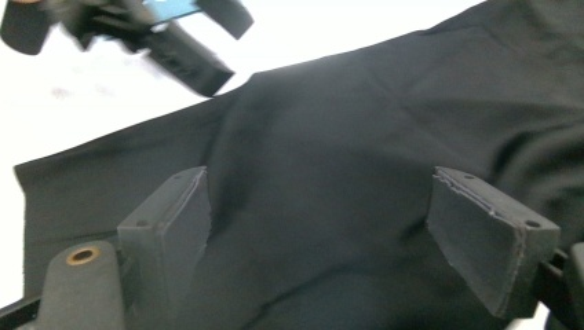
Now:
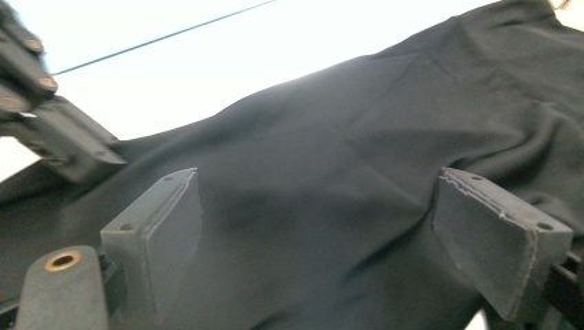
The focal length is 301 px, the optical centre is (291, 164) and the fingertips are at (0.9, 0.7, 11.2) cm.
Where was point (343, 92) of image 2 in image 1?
[397, 64]
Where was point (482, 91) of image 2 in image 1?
[547, 65]
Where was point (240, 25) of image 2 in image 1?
out of view
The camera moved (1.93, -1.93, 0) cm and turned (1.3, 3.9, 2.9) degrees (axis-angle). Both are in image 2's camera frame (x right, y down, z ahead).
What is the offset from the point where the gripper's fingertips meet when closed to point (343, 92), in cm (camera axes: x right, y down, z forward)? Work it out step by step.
In image 1: (397, 64)
Lens distortion: small
Without the rotation = (397, 64) rotated by (-1.3, -3.9, -2.9) degrees = (369, 69)
Shift in x = 369 − 343 = 26 px
Pixels from centre = 369 − 291 = 78 px
Depth = (focal length × move right − pixels from centre × move ahead) / shift = (301 × 1.93 − 78 × 0) / 26 = (580.93 − 0) / 26 = 580.93 / 26 = 22.3 cm
Right of the camera = (x − centre x) × depth / focal length = (343 − 291) × 22.3 / 301 = 3.9 cm
Down from the camera = (y − centre y) × depth / focal length = (92 − 164) × 22.3 / 301 = -5.3 cm
Offset = (right, down, depth) − fingertips = (3.9, -5.3, 22.3) − (0.9, 0.7, 11.2) = (3.0, -6.0, 11.1) cm
Between the fingers? no
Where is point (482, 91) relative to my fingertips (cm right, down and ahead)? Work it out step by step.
In image 1: (547, 65)
Lens distortion: small
Without the rotation = (547, 65) rotated by (-1.3, -3.9, -2.9) degrees = (507, 66)
Shift in x = 507 − 482 = 25 px
Pixels from centre = 507 − 291 = 216 px
Depth = (focal length × move right − pixels from centre × move ahead) / shift = (301 × 1.93 − 216 × 0) / 25 = (580.93 − 0) / 25 = 580.93 / 25 = 23.2 cm
Right of the camera ≈ 14.9 cm
Down from the camera ≈ -5.7 cm
Offset = (right, down, depth) − fingertips = (14.9, -5.7, 23.2) − (0.9, 0.7, 11.2) = (14.0, -6.4, 12.0) cm
Between the fingers? no
